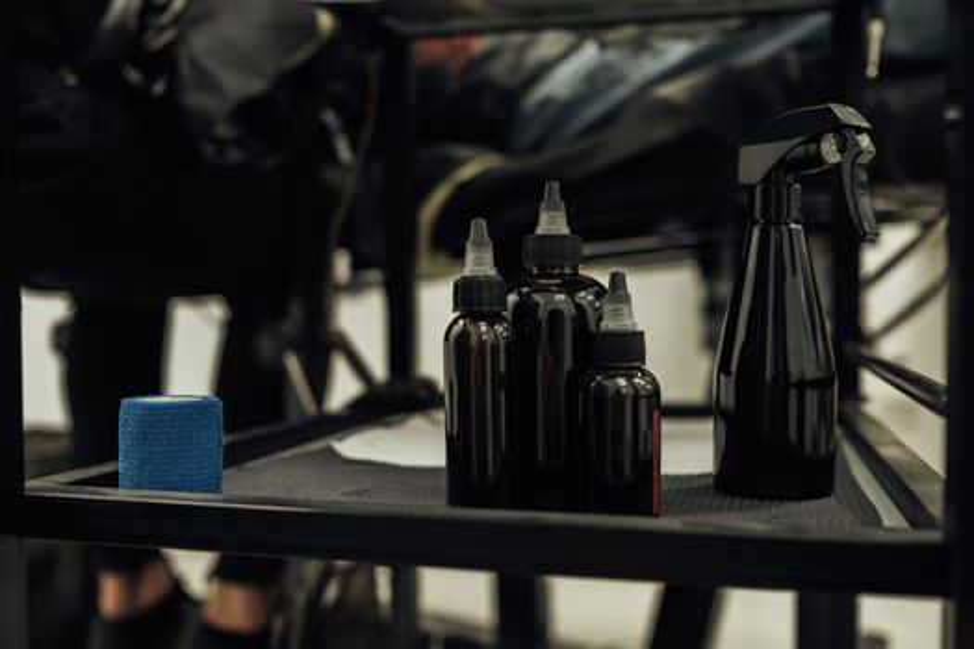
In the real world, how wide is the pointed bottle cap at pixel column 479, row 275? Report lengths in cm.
It's about 2.5 centimetres across.

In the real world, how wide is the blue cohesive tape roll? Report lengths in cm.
It's about 5.6 centimetres across.

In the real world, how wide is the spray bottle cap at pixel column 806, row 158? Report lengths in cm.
It's about 7.4 centimetres across.

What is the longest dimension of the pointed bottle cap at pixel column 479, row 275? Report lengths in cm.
around 5.0 centimetres

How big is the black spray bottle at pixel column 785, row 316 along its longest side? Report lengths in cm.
22.0 centimetres, roughly.

